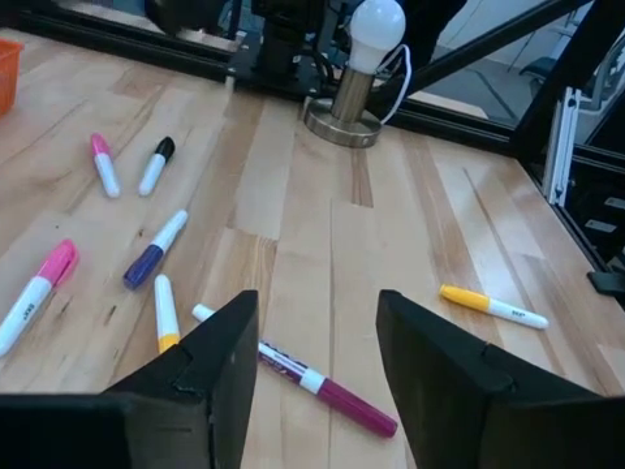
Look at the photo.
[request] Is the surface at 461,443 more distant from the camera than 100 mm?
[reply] no
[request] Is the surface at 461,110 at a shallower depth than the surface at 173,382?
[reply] no
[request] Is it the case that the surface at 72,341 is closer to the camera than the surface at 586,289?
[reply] yes
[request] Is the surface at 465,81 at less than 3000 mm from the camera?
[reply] no
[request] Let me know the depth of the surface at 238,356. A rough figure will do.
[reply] roughly 76 mm
